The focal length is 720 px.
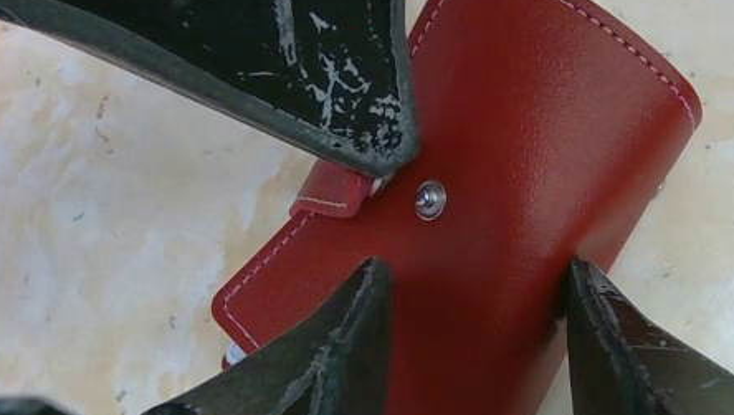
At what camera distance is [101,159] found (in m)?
0.226

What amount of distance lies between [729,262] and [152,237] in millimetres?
153

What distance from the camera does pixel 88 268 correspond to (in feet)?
0.704

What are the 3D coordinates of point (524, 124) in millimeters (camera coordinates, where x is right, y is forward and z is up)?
(32, 143, 17)

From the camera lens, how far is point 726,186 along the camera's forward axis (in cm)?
15.9

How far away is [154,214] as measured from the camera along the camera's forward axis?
213 millimetres

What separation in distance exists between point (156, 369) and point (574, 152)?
0.123 m

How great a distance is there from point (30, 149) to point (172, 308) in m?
0.077

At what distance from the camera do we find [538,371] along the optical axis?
146 millimetres

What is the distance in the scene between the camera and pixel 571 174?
0.140 m

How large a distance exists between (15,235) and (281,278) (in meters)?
0.107

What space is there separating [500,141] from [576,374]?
4.9 centimetres

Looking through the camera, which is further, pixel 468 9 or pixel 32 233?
pixel 32 233

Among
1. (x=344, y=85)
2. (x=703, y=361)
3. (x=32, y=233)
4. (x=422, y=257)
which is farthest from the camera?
(x=32, y=233)

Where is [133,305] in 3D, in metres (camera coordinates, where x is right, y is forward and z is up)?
(-0.062, 0.205, -0.026)

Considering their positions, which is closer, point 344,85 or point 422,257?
point 344,85

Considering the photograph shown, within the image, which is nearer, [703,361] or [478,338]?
[703,361]

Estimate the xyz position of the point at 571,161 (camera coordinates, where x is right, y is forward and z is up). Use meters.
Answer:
(0.041, 0.140, 0.009)

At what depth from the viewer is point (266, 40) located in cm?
11.4

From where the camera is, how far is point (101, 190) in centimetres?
22.2

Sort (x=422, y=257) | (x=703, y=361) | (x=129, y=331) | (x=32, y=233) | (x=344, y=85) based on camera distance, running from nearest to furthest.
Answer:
(x=703, y=361)
(x=344, y=85)
(x=422, y=257)
(x=129, y=331)
(x=32, y=233)

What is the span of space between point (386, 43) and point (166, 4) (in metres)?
0.040

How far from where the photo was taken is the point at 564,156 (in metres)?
0.140
